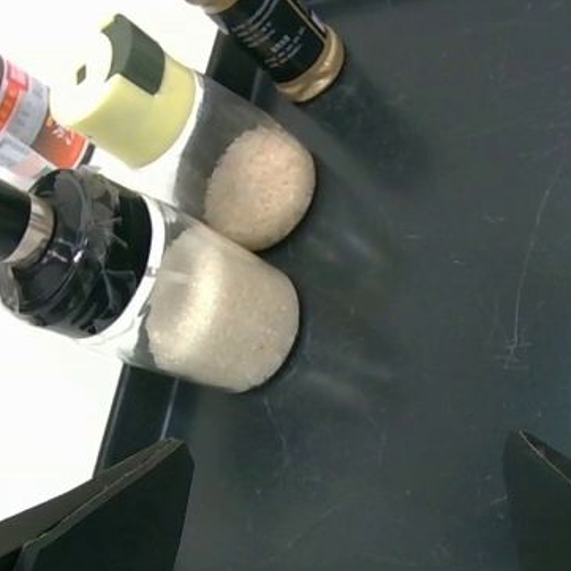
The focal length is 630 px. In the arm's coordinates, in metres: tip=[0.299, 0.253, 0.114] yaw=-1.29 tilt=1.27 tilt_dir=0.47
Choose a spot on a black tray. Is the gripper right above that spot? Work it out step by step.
Black tray: at (475, 260)
Going straight down, the gripper lands at: (487, 495)
Gap right in the picture ≈ 0.004 m
Gap up in the picture ≈ 0.092 m
Picture right, in the arm's axes = (cos(yaw), sin(yaw)) = (cos(-1.29), sin(-1.29)) = (0.277, -0.961)
Picture up, in the arm's axes = (-sin(yaw), cos(yaw)) = (0.961, 0.277)
Move = gap right × picture right + gap up × picture up = 0.004 × (0.277, -0.961) + 0.092 × (0.961, 0.277) = (0.090, 0.022) m
New position = tip + move = (0.299, 0.253) + (0.090, 0.022) = (0.389, 0.275) m
Distance to move = √(0.090² + 0.022²) = 0.093 m
Lined up (within 0.02 m)? 0.093 ≥ 0.02, so no
